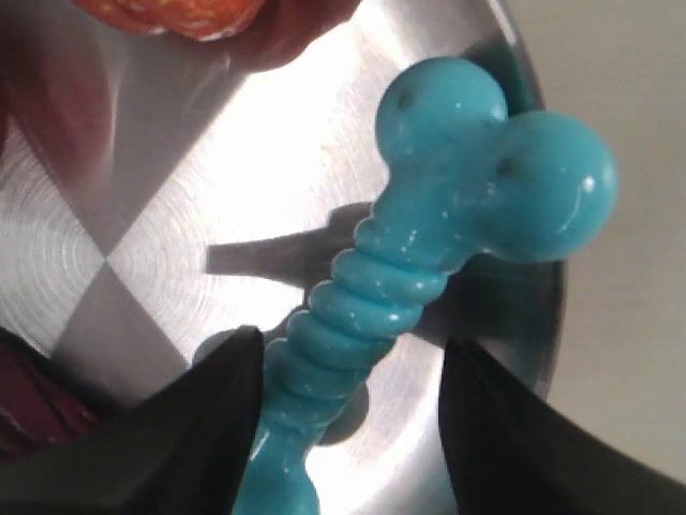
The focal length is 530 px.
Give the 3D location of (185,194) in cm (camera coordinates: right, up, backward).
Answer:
(-4.5, 1.2, -15.4)

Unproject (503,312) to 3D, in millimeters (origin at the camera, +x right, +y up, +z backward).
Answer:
(46, -22, -149)

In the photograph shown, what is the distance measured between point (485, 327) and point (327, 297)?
2.24 inches

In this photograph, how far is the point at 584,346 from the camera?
0.510ft

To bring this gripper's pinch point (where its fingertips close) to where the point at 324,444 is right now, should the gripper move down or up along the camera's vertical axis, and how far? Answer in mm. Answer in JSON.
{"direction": "down", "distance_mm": 31}

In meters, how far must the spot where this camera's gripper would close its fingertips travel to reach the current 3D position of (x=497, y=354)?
0.053

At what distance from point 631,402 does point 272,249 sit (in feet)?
0.377

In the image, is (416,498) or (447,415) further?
(416,498)

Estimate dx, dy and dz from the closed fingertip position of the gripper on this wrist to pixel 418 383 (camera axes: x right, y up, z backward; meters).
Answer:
(0.021, -0.010, -0.037)

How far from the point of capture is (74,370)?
16.4cm

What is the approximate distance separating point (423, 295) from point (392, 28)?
0.072 m

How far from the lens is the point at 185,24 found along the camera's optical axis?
0.117 m

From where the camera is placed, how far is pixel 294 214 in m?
0.151

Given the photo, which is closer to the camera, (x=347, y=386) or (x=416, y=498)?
(x=347, y=386)

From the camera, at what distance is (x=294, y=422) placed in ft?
0.399

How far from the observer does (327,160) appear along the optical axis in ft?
0.484

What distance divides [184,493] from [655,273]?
138mm

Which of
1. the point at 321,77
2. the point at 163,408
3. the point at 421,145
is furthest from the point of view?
the point at 321,77

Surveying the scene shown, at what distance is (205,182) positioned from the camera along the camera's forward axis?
0.153 meters

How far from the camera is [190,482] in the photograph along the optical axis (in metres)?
0.070

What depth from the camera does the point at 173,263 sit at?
0.158 m

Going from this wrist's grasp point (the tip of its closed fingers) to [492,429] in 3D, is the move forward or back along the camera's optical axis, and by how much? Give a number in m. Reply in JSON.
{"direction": "back", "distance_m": 0.034}

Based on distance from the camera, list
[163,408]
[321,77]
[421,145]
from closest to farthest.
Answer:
[163,408]
[421,145]
[321,77]

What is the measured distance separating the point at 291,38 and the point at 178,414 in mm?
103

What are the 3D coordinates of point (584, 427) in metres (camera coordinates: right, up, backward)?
(0.073, -0.057, -0.159)

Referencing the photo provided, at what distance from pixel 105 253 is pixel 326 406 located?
0.084m

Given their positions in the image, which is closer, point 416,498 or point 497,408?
point 497,408
